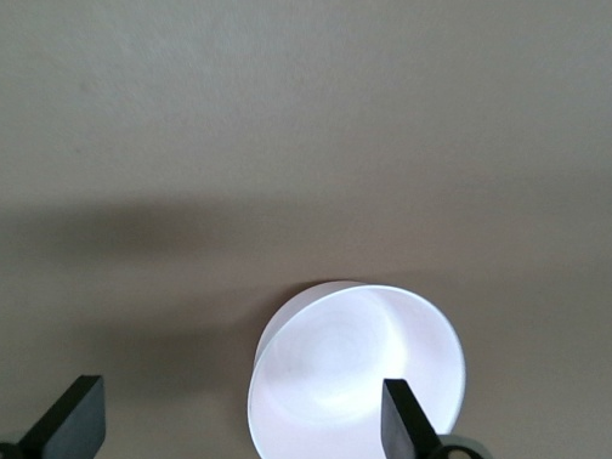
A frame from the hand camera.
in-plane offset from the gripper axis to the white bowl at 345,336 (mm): right 52 and down 24
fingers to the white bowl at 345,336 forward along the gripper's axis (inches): 4.5
